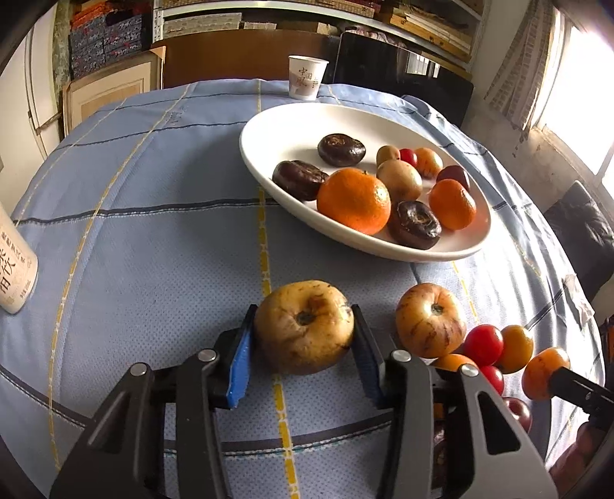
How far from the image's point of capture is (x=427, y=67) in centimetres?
92.9

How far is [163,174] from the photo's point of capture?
0.622 feet

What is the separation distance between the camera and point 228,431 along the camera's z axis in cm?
8.7

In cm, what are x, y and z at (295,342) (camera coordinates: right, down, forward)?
(-0.3, 3.6, 9.0)

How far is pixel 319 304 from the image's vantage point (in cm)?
9.8

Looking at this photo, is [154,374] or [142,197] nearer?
[154,374]

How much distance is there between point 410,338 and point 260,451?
0.096 meters

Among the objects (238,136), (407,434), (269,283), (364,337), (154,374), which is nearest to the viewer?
(407,434)

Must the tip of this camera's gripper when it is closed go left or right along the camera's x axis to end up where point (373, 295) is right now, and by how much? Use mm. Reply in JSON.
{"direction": "right", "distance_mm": 45}

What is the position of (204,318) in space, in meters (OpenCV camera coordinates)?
(-0.056, 0.037, 0.121)

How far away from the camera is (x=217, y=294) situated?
0.431 ft

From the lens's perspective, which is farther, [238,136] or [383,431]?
[238,136]

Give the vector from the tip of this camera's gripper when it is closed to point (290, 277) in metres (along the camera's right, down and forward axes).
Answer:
(-0.008, -0.020, 0.015)

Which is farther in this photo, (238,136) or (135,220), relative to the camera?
(238,136)

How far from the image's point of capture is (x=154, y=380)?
0.065 m

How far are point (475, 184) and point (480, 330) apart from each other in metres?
0.178

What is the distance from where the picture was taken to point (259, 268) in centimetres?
14.6

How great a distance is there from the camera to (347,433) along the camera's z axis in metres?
0.094

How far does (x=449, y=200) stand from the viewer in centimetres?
16.4

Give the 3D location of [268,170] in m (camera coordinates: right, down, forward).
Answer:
(-0.029, -0.068, 0.183)

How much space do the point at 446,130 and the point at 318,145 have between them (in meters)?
0.431

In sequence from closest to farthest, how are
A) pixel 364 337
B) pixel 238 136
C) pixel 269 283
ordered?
pixel 364 337 → pixel 269 283 → pixel 238 136

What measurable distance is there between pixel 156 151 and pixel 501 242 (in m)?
0.422

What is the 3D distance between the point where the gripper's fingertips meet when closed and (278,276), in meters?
0.030

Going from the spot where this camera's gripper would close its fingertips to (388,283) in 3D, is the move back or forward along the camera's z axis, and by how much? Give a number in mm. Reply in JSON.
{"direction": "forward", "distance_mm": 24}

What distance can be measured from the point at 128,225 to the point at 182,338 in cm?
10.6

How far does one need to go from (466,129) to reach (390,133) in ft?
5.103
